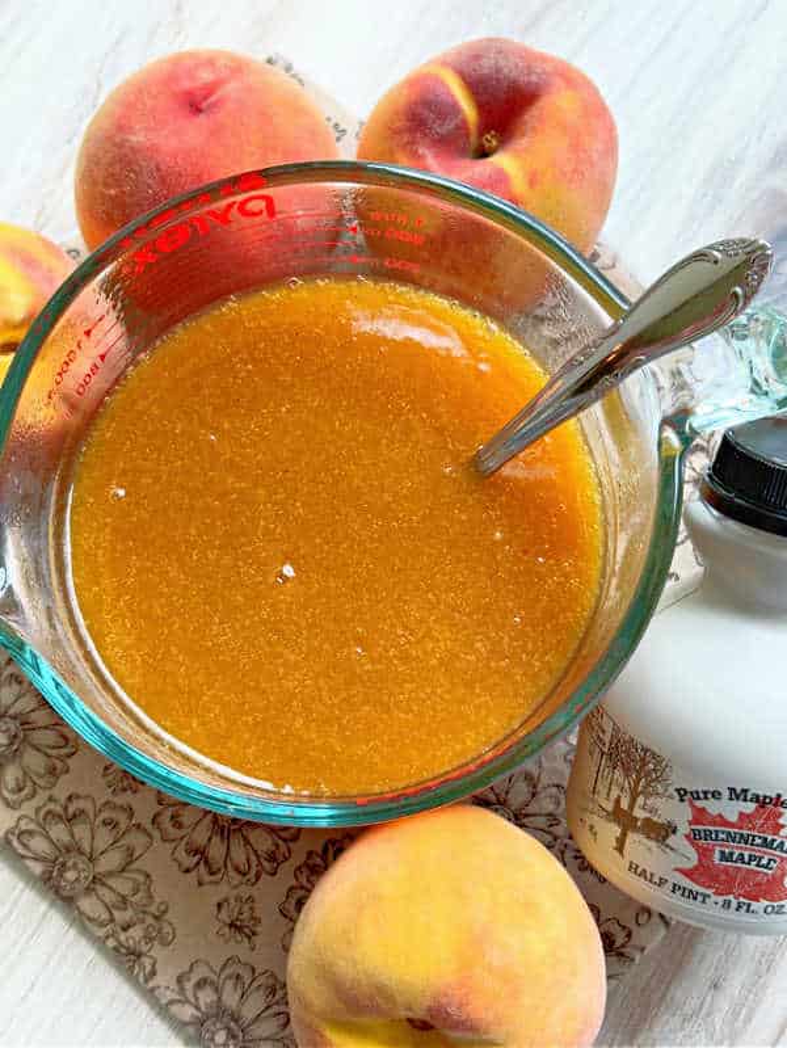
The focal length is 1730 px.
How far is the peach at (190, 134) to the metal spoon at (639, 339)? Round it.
The peach at (190, 134) and the metal spoon at (639, 339) are 15 cm apart.

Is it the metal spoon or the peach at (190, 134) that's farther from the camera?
Out of the metal spoon and the peach at (190, 134), the one further from the camera is the peach.

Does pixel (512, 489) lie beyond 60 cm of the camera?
no

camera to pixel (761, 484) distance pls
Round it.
The z-distance from the camera to pixel (761, 484) is 41 cm.

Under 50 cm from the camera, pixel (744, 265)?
yes

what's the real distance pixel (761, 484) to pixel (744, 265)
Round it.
The actual distance between pixel (761, 484) and pixel (744, 265) is close to 6 cm.

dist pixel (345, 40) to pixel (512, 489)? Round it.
The Euclidean distance from pixel (345, 40) to pixel (512, 489) measures 18 cm.

